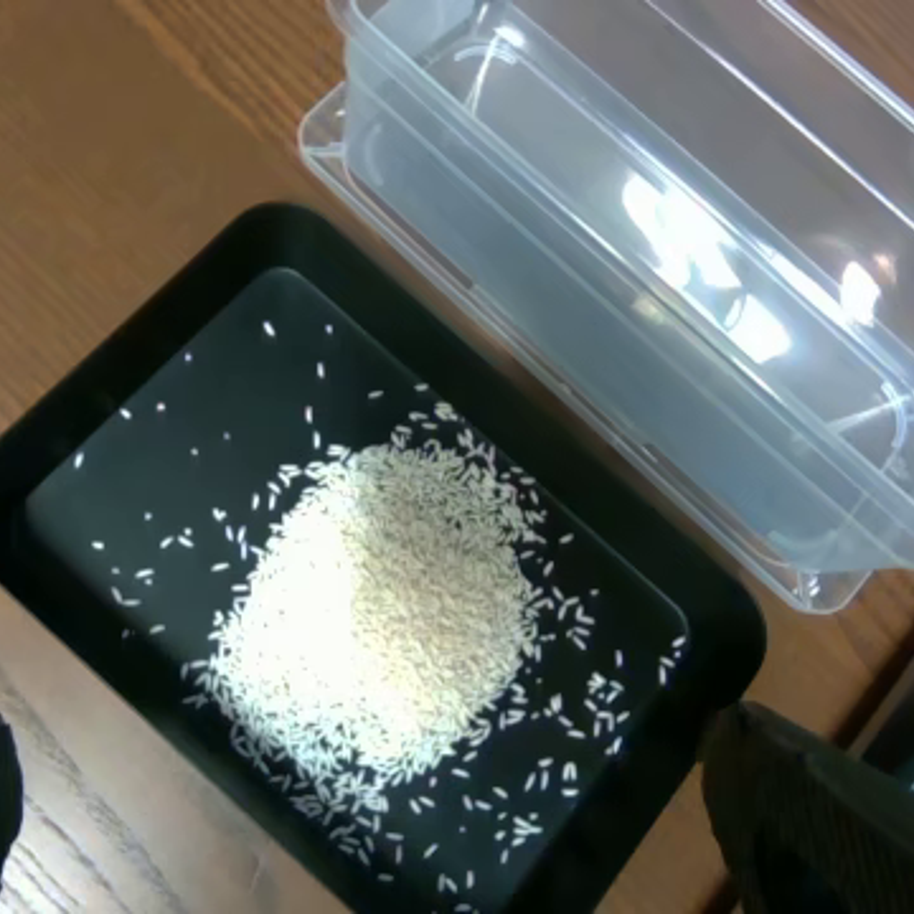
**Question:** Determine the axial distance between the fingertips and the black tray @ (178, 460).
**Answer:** 238 millimetres

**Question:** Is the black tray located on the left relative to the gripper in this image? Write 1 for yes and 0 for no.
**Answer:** 1

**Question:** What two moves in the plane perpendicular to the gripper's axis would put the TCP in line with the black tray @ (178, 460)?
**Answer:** left 74 millimetres, down 80 millimetres

